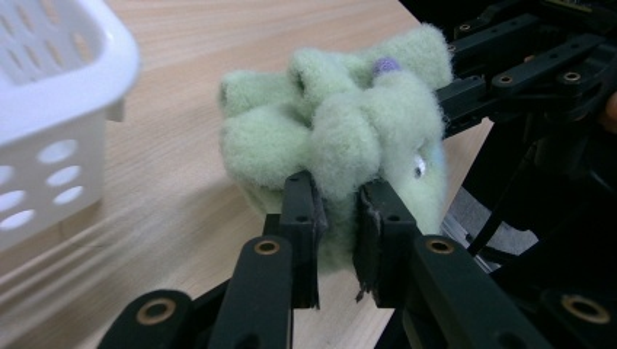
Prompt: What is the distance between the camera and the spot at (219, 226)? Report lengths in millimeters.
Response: 151 millimeters

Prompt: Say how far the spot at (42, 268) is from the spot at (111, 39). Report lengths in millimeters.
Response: 90 millimeters

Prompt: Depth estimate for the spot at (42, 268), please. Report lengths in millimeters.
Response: 112 millimeters

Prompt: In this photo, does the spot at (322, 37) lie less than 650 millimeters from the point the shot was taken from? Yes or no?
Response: yes

